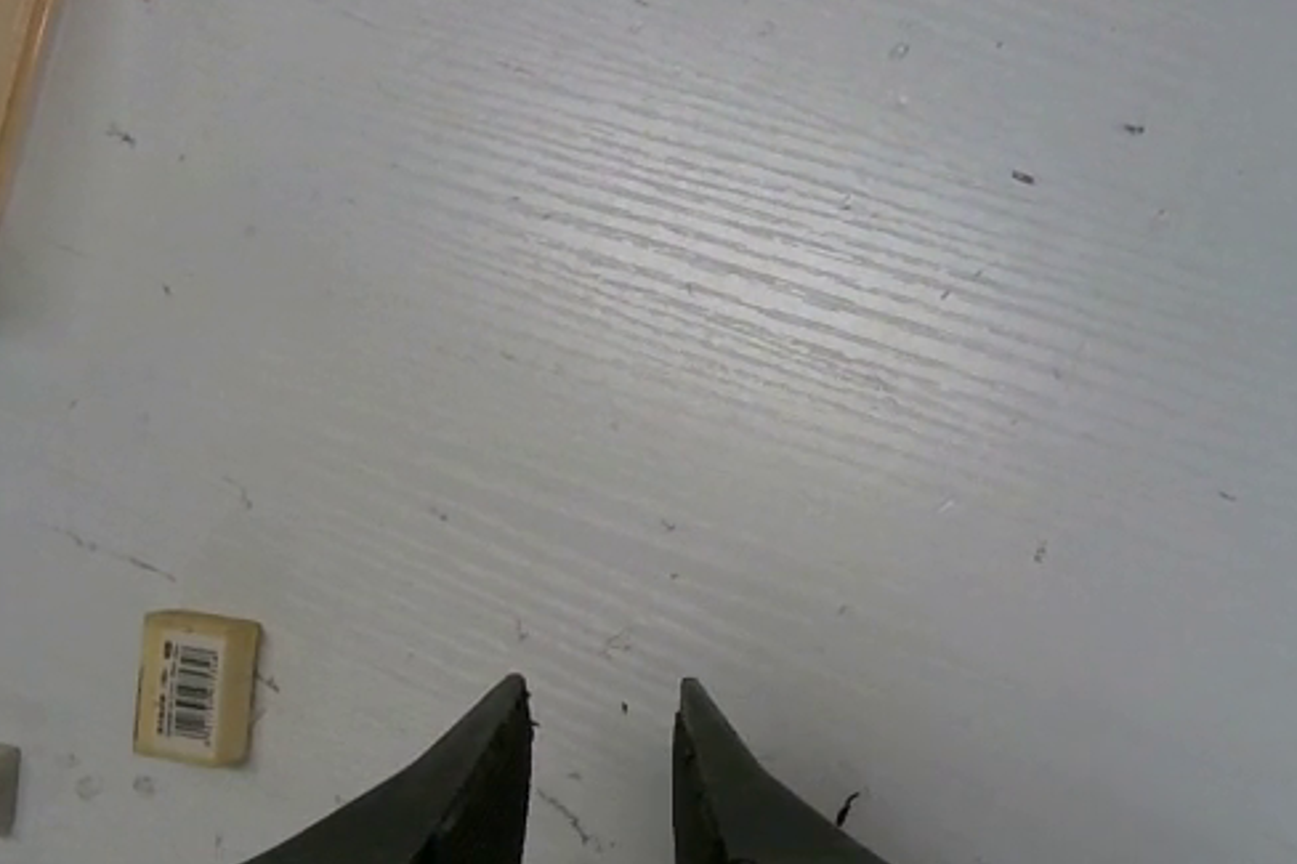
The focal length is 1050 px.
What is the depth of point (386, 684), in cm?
23.3
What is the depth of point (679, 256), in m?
0.216
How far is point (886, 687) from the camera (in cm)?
21.4
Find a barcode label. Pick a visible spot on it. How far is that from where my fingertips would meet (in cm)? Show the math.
Where the fingertips would meet: pixel (599, 703), depth ~ 14.9 cm
Barcode label: pixel (192, 657), depth ~ 22.7 cm
Forward = object depth - fingertip depth = 22.7 - 14.9 = 7.8 cm
Right of the fingertips ~ -9.2 cm
Down from the fingertips ~ -0.1 cm
Straight-line distance = sqrt(forward**2 + right**2 + down**2) = sqrt(7.8**2 + (-9.2)**2 + (-0.1)**2) = 12.1 cm
